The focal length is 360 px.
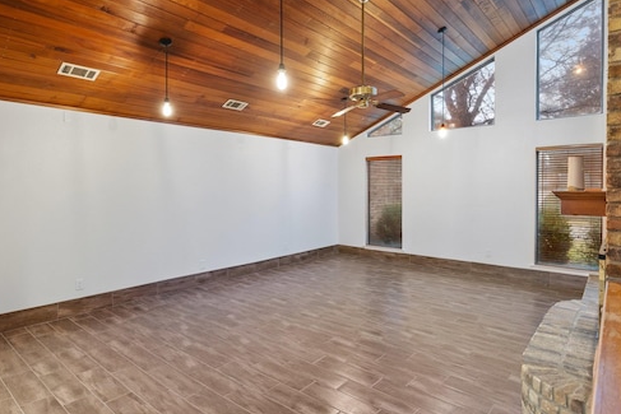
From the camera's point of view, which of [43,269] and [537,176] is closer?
[43,269]

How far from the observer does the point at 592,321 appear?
2.97 metres

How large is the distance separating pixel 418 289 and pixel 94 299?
469 cm

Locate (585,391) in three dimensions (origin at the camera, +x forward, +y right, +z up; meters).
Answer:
(1.99, 1.53, -1.03)

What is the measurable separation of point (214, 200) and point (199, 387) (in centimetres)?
382

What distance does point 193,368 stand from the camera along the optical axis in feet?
11.0

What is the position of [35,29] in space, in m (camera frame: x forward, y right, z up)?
(3.39, -2.56, 1.66)

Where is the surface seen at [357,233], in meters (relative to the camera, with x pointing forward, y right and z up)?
(8.57, 1.13, -0.63)

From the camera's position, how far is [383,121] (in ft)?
26.1

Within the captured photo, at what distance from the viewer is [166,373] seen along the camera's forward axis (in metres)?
3.26

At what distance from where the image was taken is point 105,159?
16.6 ft

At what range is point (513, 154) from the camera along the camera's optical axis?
241 inches

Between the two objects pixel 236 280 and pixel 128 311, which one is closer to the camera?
pixel 128 311

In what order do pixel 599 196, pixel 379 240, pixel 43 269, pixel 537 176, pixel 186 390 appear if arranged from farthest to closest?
pixel 379 240 > pixel 537 176 > pixel 43 269 > pixel 186 390 > pixel 599 196

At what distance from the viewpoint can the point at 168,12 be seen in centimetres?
359

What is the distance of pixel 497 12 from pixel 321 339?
513 cm

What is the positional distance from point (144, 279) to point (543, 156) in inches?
263

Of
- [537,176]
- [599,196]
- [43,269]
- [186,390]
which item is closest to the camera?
[599,196]

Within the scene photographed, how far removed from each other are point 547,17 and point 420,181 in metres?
3.43

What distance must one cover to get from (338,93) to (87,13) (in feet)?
12.7

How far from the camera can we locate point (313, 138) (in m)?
7.96

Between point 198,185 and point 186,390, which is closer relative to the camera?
point 186,390

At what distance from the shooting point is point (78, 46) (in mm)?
3707
